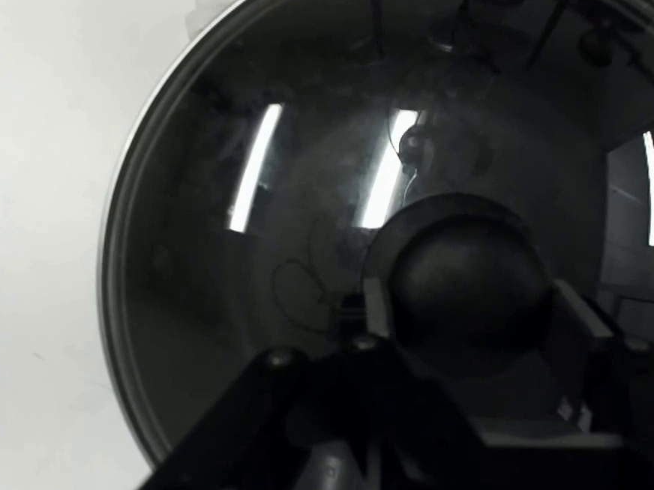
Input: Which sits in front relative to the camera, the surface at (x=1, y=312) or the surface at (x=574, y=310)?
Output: the surface at (x=574, y=310)
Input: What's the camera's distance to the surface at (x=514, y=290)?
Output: 15.2 centimeters
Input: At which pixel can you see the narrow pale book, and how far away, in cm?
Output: No narrow pale book in view, so I can't say.
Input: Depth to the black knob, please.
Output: 15.3 centimeters
